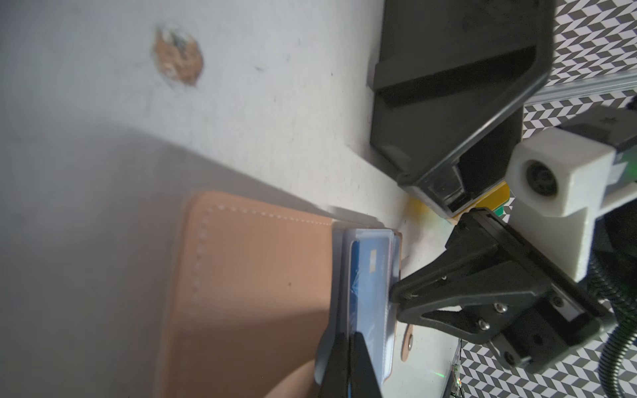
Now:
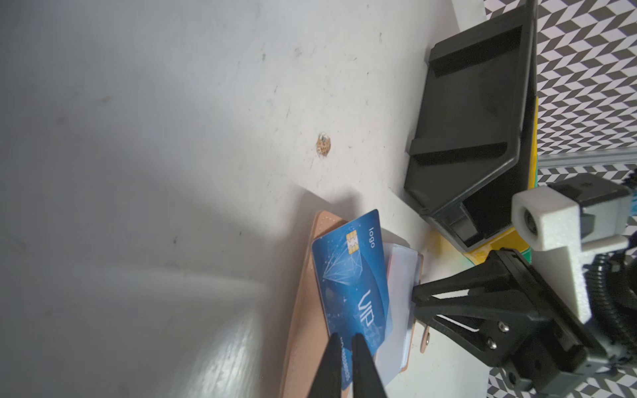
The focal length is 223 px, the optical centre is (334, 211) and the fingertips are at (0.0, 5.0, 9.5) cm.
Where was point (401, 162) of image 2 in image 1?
[362, 103]
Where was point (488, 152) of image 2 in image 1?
[500, 69]
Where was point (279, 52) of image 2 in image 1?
out of view
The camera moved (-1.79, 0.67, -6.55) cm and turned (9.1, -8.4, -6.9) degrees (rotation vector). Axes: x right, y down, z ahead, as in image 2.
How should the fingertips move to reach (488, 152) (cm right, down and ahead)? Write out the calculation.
Same point in image 1: (500, 69)
Lens distortion: small
Corrected for the turn = (500, 69) rotated by (-9.1, 8.4, 6.9) degrees = (556, 123)
Parallax in x = 556 − 488 = 68 px
Pixels from centre = 556 − 334 = 222 px
Depth = (focal length × move right − pixels from centre × move ahead) ÷ parallax = (223 × (-1.79) − 222 × (-6.55)) ÷ 68 = (-399.17 − (-1454.1)) ÷ 68 = 1054.93 ÷ 68 = 15.5 cm
Right of the camera ≈ 10.7 cm
Down from the camera ≈ -3.9 cm
From the fingertips = (right, down, depth) − fingertips = (10.7, -3.9, 15.5) − (0.0, 5.0, 9.5) = (10.7, -8.9, 6.0) cm
Between the fingers? no
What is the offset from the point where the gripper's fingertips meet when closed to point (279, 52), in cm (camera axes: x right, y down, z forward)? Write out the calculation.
Same point in image 1: out of view, so can't triangulate
Estimated depth ≈ 10.2 cm
Right of the camera ≈ -2.6 cm
Down from the camera ≈ -6.8 cm
From the fingertips = (right, down, depth) − fingertips = (-2.6, -6.8, 10.2) − (0.0, 5.0, 9.5) = (-2.6, -11.8, 0.7) cm
Between the fingers? no
